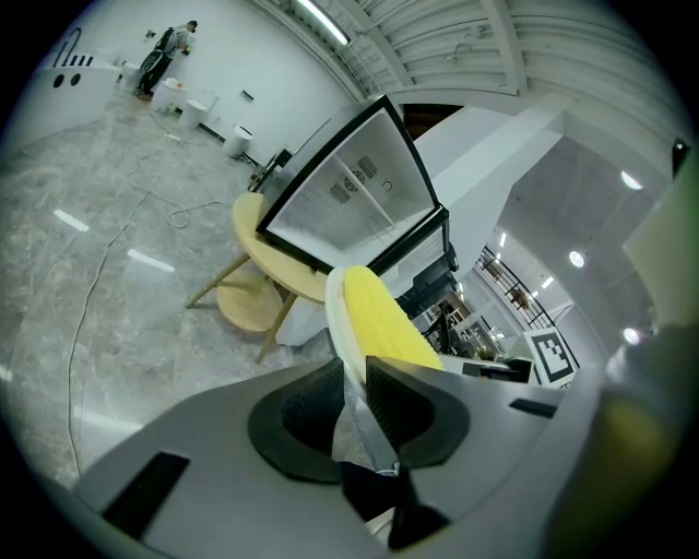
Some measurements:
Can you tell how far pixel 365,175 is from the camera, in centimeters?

57.6

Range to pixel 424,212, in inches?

21.6

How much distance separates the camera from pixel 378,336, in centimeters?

12.2

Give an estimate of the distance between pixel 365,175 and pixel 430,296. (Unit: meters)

1.746

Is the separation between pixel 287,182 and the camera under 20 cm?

no

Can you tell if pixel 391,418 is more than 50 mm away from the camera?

yes

